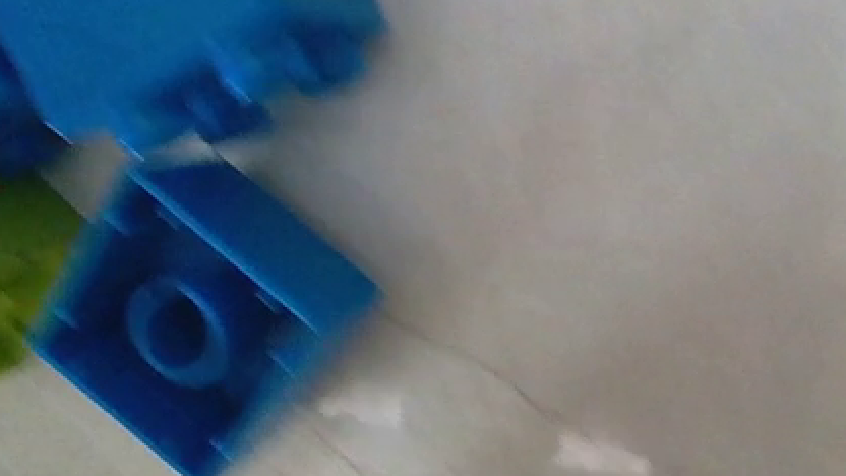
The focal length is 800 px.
Identify the direction, left or right, in which the blue lego near (198,306) must move to be horizontally centred in the picture.
Answer: right
Would the blue lego near (198,306) turn out too wide for fingers spreading to 20 millimetres? Reply YES or NO.
Answer: YES
